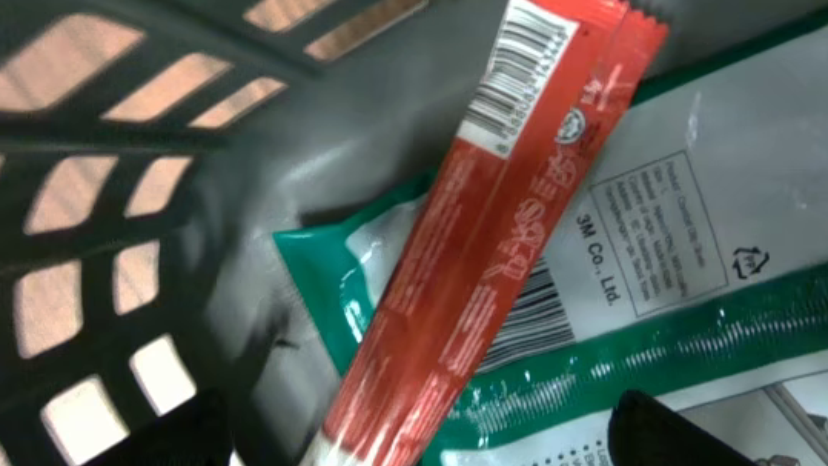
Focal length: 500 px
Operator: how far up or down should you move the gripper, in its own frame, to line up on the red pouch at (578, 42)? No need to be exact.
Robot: Up by 6cm
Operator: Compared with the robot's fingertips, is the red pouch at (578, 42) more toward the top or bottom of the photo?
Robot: Top
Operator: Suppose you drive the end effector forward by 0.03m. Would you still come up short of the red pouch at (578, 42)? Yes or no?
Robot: Yes
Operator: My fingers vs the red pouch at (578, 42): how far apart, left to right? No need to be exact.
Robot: Right by 3cm
